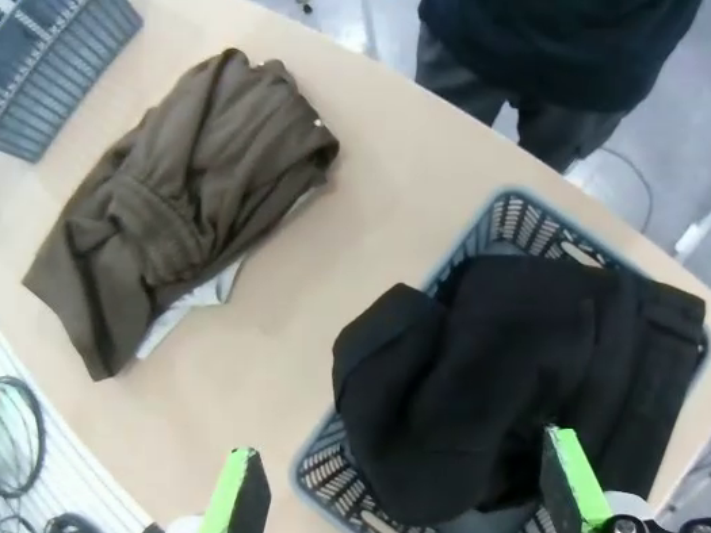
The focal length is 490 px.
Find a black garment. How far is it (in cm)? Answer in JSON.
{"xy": [451, 382], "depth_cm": 32.5}
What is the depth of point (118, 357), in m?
0.481
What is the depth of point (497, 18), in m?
0.492
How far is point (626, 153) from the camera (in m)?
1.376
